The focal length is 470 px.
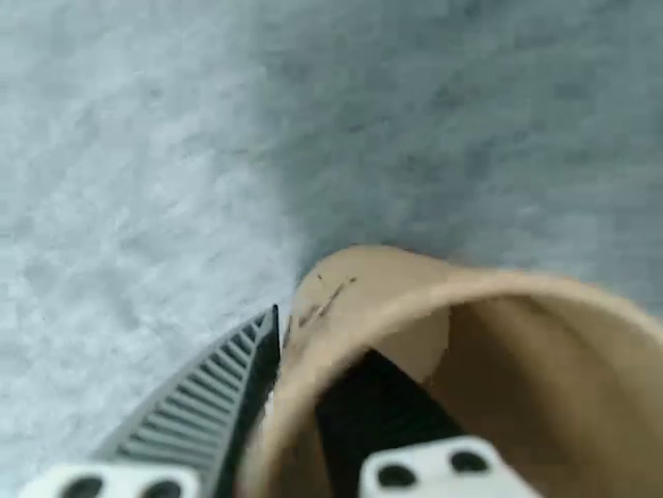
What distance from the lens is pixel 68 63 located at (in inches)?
6.04

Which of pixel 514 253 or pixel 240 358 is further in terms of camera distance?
pixel 514 253

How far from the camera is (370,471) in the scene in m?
0.07

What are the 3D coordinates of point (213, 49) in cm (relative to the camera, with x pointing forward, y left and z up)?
(15.0, 3.7, 6.3)

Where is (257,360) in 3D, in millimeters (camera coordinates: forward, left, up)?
(109, 17, -26)

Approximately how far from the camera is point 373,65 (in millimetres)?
147

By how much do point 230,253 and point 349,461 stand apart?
103 mm

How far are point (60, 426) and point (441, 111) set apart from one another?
0.20m

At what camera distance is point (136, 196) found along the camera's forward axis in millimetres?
165

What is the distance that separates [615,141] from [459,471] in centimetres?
11.9

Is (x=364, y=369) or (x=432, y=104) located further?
(x=432, y=104)

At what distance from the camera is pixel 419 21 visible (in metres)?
0.14

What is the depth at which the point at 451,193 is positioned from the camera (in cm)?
15.7

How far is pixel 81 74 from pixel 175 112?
0.03 m

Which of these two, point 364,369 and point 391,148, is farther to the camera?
point 391,148

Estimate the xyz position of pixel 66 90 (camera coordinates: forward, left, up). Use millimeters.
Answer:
(156, 88, 52)

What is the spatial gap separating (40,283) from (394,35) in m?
0.15

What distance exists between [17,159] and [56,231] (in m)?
0.03

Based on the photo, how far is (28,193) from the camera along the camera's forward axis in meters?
0.17

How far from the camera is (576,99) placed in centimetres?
14.2

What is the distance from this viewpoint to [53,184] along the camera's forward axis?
0.17 m
